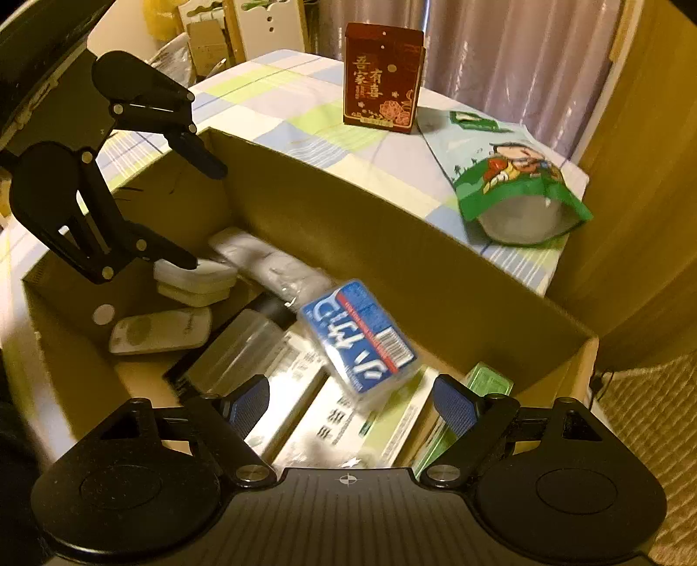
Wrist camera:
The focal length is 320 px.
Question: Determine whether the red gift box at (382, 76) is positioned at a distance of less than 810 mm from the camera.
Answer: Yes.

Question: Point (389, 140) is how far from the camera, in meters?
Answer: It's roughly 0.417 m from the lens.

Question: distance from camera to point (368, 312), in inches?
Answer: Somewhere near 8.6 in.

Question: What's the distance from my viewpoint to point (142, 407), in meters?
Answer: Approximately 0.073 m.

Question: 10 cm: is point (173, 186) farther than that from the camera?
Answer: Yes.

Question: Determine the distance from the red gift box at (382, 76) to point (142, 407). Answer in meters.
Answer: About 0.444 m apart.

